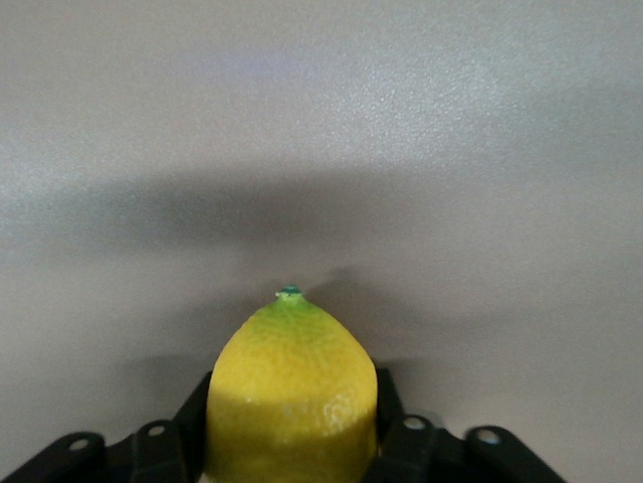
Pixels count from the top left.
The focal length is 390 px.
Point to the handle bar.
I don't see the handle bar anywhere in the frame.
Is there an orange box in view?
no
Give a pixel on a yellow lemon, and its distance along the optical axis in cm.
(292,356), 12 centimetres
